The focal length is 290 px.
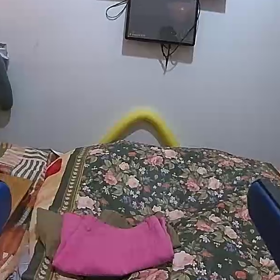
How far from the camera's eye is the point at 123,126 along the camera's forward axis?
1.742m

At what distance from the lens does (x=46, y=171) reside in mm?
971

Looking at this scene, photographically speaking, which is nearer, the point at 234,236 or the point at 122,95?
the point at 234,236

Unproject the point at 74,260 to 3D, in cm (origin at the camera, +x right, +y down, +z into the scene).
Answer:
(-12.9, 24.9, 53.4)

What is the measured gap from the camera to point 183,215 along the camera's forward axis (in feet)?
2.618

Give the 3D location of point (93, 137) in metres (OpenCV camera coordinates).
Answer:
(-0.289, -0.016, 1.789)

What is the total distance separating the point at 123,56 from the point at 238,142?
0.922 m

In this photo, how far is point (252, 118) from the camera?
5.705 ft

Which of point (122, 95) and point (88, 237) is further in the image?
point (122, 95)

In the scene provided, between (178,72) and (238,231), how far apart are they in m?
1.161

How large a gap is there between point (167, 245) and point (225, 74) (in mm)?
1332

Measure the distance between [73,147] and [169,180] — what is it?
1046 millimetres

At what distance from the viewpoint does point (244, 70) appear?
163.3 centimetres

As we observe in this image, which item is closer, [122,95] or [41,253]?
[41,253]

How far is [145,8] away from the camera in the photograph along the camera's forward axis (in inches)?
57.01

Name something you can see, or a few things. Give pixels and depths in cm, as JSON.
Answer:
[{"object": "olive-brown garment", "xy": [47, 226], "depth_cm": 61.9}]

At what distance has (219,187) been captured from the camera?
88.3cm

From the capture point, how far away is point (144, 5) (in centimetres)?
144.5
